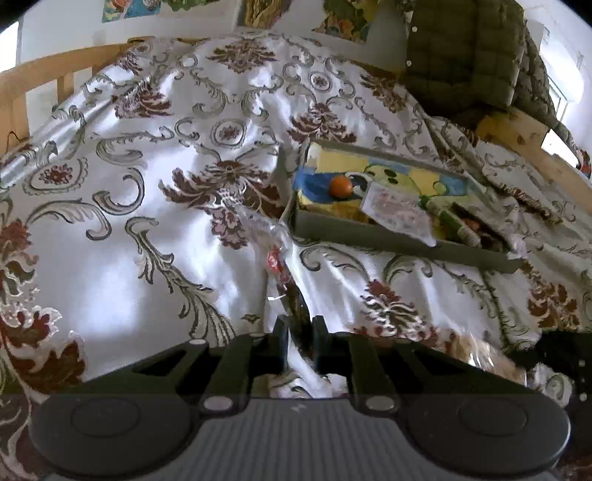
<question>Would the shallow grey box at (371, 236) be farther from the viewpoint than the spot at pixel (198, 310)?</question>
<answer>yes</answer>
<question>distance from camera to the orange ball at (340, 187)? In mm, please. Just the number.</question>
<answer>382</answer>
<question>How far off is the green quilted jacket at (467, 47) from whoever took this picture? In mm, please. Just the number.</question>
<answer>574</answer>
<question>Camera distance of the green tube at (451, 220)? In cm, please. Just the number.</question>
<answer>32.6</answer>
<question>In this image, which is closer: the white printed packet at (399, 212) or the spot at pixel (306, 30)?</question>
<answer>white printed packet at (399, 212)</answer>
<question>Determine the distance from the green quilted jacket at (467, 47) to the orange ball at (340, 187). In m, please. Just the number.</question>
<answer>0.740</answer>
